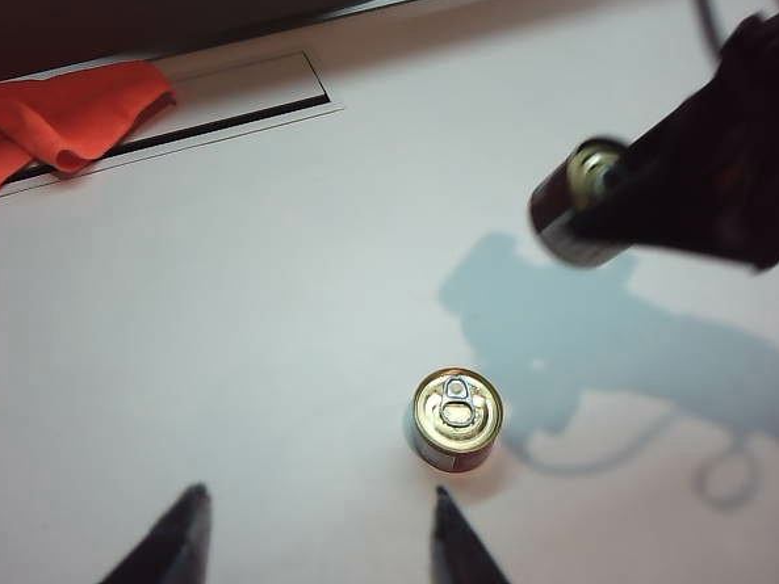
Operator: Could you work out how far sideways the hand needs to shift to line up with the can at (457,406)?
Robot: 5.6 cm to the right to line up with the can at (457,406).
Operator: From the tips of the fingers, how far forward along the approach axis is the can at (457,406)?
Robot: The can at (457,406) is 21.0 cm ahead.
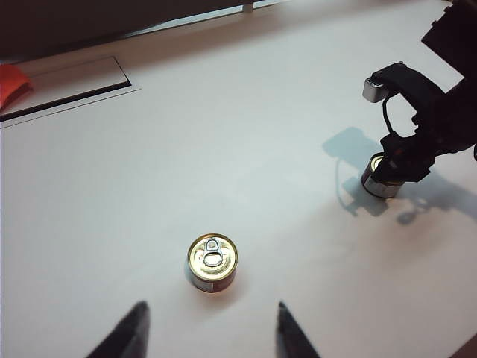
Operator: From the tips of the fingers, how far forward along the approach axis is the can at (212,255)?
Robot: The can at (212,255) is 21.2 cm ahead.
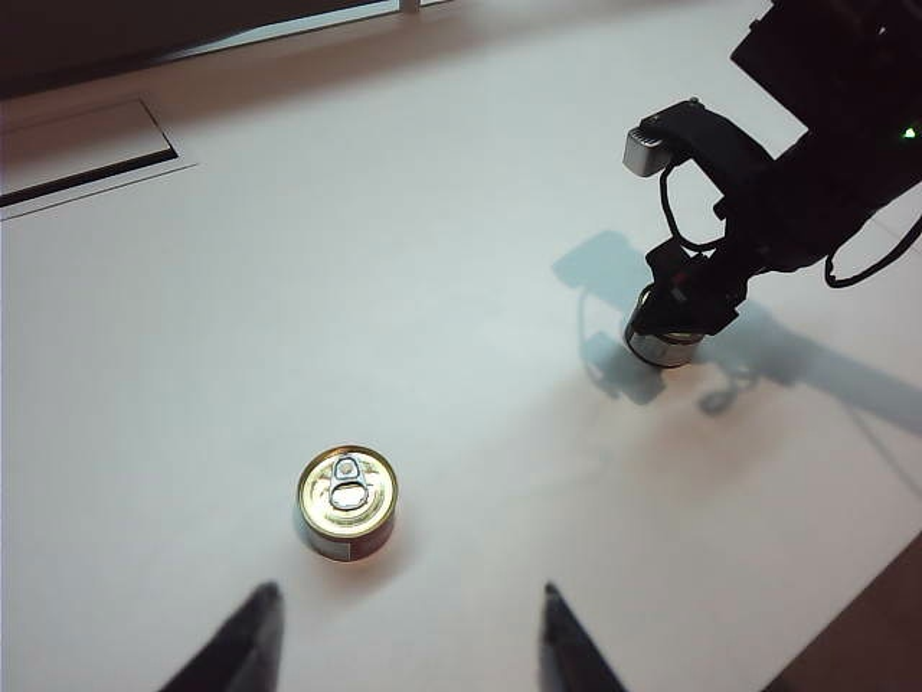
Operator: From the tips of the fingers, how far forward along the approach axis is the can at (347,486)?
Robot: The can at (347,486) is 21.1 cm ahead.
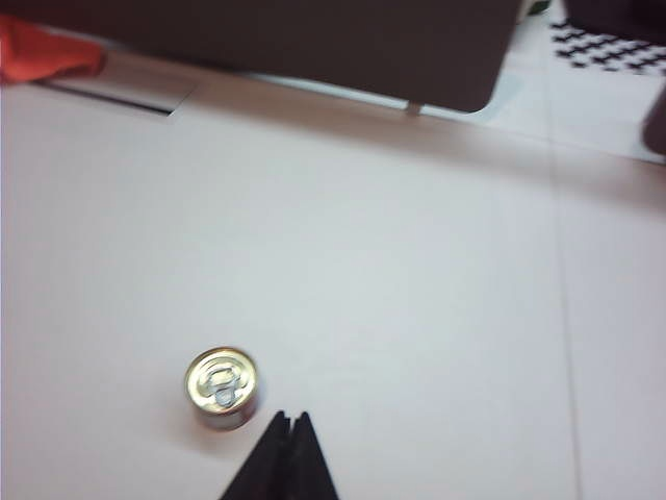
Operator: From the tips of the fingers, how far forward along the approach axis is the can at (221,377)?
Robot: The can at (221,377) is 19.5 cm ahead.
